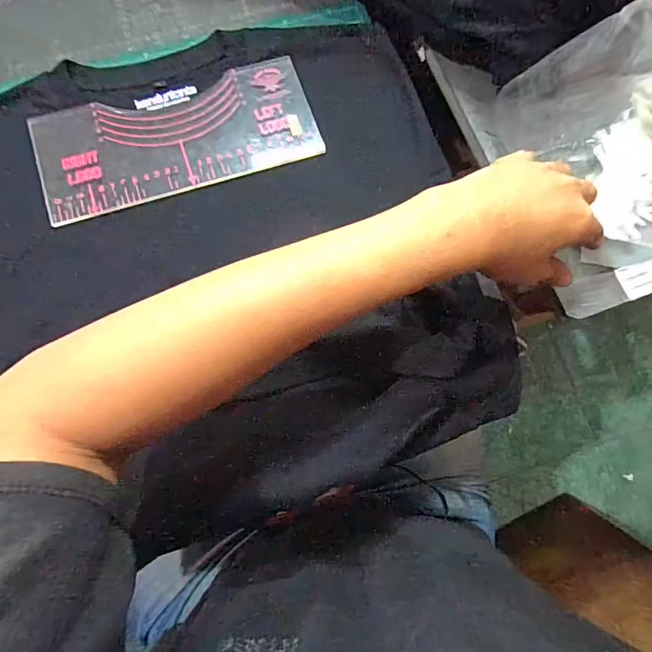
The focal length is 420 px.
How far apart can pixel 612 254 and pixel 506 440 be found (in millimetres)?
956

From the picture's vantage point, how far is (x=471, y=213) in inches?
9.46

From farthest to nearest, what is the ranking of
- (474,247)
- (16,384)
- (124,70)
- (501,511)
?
(501,511) → (124,70) → (474,247) → (16,384)

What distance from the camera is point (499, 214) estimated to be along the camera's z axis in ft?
0.808

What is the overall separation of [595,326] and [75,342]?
1.413 meters

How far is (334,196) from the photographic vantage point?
0.407 m

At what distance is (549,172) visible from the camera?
0.278 metres

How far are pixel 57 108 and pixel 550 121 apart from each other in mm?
486

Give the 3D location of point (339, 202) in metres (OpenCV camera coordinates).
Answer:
(0.014, -0.121, 0.408)

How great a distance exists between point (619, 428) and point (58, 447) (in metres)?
1.478

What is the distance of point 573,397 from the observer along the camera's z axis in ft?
3.992

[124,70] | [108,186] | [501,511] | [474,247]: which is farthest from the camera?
[501,511]

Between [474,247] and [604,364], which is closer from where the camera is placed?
[474,247]

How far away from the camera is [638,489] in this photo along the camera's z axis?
3.884 ft

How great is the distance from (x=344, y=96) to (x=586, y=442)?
123.5 centimetres

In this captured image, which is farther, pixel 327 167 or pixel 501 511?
pixel 501 511

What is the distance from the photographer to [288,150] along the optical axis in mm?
402

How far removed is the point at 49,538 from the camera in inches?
6.58

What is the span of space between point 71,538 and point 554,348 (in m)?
1.348

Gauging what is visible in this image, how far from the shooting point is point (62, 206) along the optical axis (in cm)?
38.0

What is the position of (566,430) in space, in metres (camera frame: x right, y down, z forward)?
(0.704, 0.306, 1.201)

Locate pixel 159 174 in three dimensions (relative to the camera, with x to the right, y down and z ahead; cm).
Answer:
(-15.5, -14.1, 39.2)

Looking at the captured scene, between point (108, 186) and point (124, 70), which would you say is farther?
point (124, 70)
